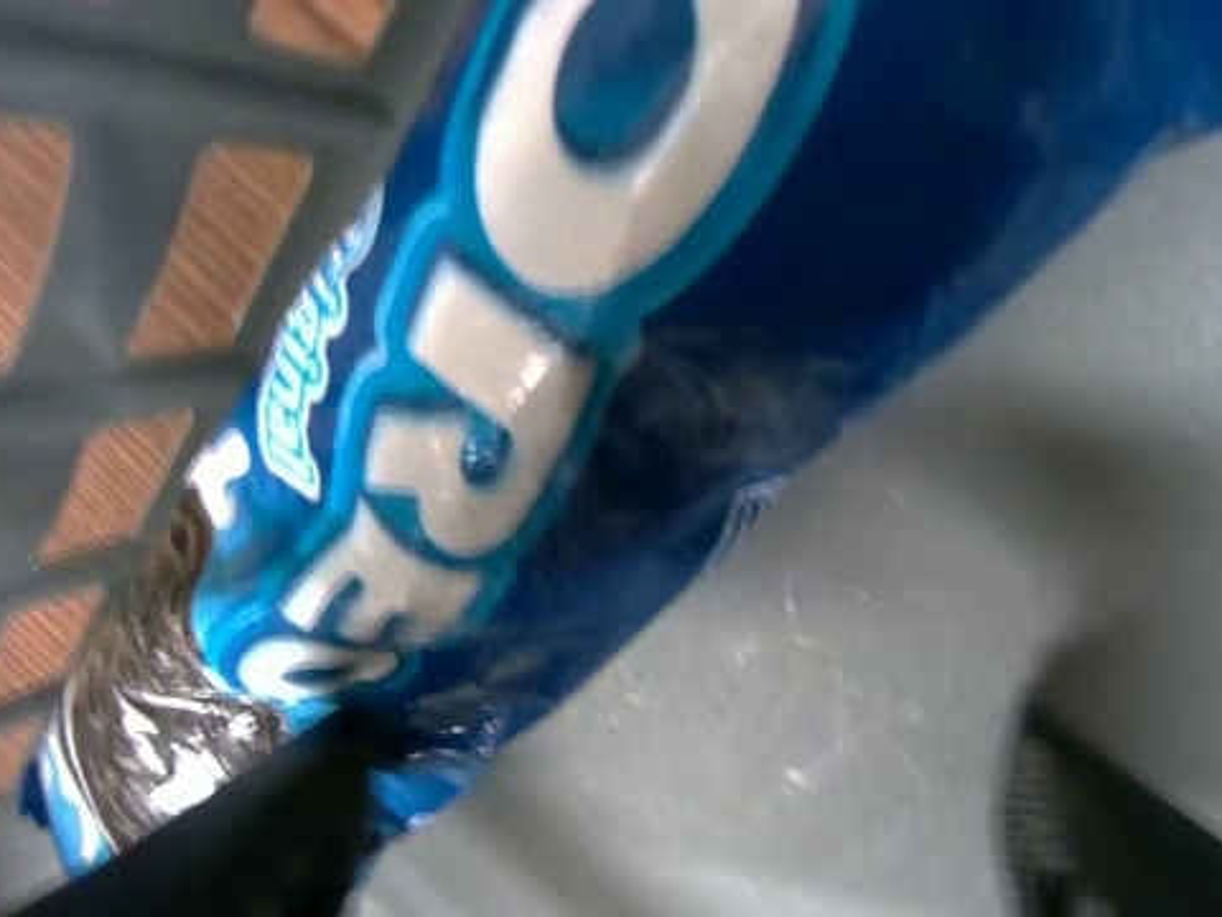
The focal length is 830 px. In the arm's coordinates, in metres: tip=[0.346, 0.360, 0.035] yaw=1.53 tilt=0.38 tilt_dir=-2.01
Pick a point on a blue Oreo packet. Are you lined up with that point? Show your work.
Blue Oreo packet: pixel (721, 194)
Where the gripper would land: (713, 691)
Error right in the picture ≈ 0.010 m
Error up in the picture ≈ 0.061 m
Picture right, in the arm's axes = (cos(yaw), sin(yaw)) = (cos(1.53), sin(1.53)) = (0.041, 0.999)
Picture up, in the arm's axes = (-sin(yaw), cos(yaw)) = (-0.999, 0.041)
Move = error right * picture right + error up * picture up = 0.010 * (0.041, 0.999) + 0.061 * (-0.999, 0.041) = (-0.061, 0.012) m
New position = tip + move = (0.346, 0.360) + (-0.061, 0.012) = (0.285, 0.372) m
Distance to move = sqrt((-0.061)^2 + 0.012^2) = 0.062 m
Lined up (within 0.02 m)? 0.062 >= 0.02, so no
